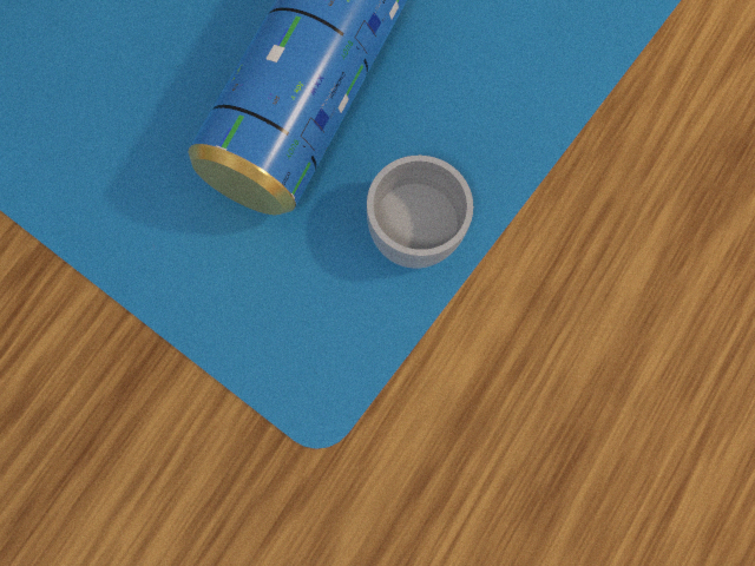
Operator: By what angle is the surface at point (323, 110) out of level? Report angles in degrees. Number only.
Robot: 54
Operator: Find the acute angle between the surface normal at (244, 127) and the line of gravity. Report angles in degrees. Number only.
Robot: 6
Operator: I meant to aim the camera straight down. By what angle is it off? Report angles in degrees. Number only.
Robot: 16
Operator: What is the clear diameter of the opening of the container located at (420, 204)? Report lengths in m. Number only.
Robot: 0.042
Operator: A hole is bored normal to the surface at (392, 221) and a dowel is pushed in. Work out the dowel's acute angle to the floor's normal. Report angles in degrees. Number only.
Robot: 0
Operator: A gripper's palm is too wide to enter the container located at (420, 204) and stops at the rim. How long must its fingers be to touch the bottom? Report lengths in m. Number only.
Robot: 0.024
